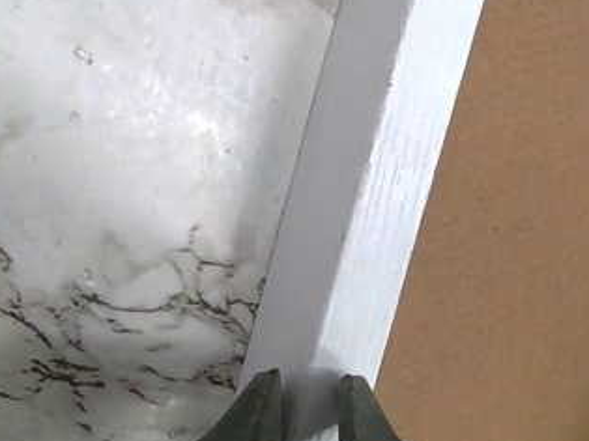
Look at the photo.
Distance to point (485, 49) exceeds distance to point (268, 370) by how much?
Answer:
35 mm.
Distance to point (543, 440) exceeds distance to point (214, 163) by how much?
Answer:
69 mm.
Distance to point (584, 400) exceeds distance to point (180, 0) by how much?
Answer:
84 mm.
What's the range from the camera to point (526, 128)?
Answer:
197 mm.
